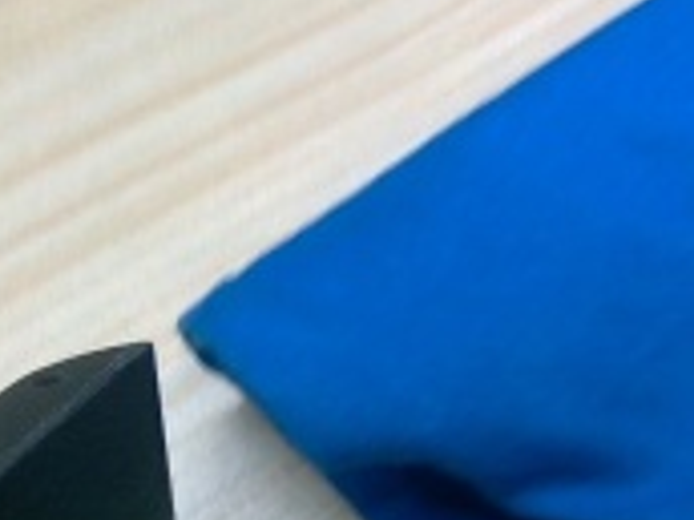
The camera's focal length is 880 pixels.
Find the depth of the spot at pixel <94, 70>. 19.3cm
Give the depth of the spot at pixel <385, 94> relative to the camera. 17.6cm
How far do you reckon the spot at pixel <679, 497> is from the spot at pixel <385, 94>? 9.9cm
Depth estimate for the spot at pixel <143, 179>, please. 17.3cm
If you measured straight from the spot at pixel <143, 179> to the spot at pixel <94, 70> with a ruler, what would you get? 3.4cm
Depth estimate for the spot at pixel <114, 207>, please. 16.9cm
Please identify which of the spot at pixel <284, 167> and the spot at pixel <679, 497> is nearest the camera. the spot at pixel <679, 497>
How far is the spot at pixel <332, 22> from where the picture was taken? 19.2cm
